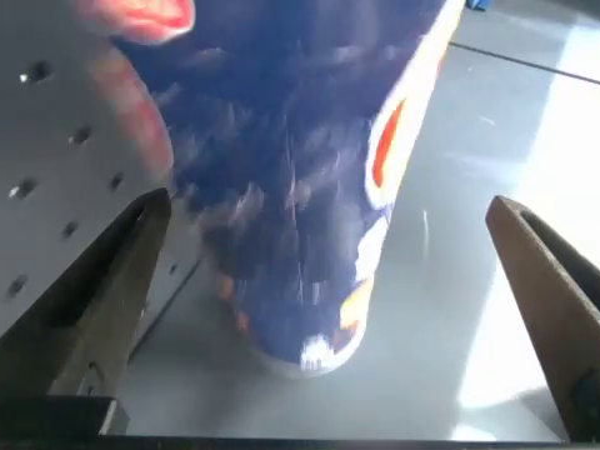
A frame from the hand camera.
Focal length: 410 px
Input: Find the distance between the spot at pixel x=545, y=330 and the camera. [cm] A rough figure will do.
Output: ~10cm
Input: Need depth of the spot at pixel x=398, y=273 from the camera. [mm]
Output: ~235mm
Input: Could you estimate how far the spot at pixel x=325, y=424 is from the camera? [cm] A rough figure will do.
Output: ~19cm
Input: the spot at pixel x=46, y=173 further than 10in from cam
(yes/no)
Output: no
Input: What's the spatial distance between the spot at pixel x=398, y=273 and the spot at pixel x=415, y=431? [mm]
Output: ~83mm
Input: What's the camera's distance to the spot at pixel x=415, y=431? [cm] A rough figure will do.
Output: ~19cm
